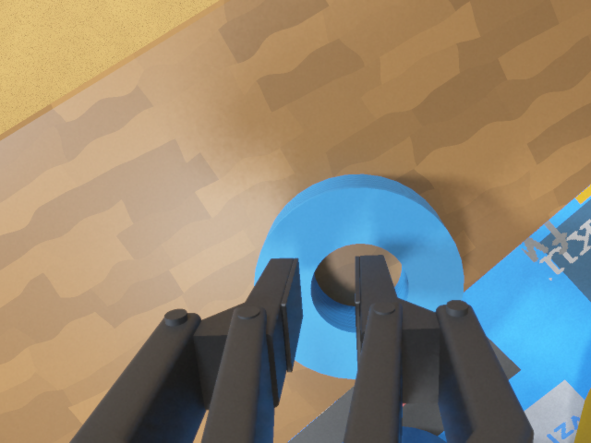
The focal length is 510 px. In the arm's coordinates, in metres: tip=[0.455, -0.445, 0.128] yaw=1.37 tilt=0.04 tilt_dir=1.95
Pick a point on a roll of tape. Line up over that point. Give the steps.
Roll of tape: at (359, 221)
Where the gripper would land: (330, 239)
Error right in the picture ≈ 0.011 m
Error up in the picture ≈ 0.012 m
Picture right, in the arm's axes = (cos(yaw), sin(yaw)) = (cos(1.37), sin(1.37)) = (0.199, 0.980)
Picture up, in the arm's axes = (-sin(yaw), cos(yaw)) = (-0.980, 0.199)
Move = error right × picture right + error up × picture up = 0.011 × (0.199, 0.980) + 0.012 × (-0.980, 0.199) = (-0.010, 0.013) m
Goal = tip + move = (0.455, -0.445) + (-0.010, 0.013) = (0.445, -0.432) m
Distance to move = √((-0.010)² + 0.013²) = 0.016 m
Lined up before the move (within 0.02 m)? 0.016 < 0.02, so yes
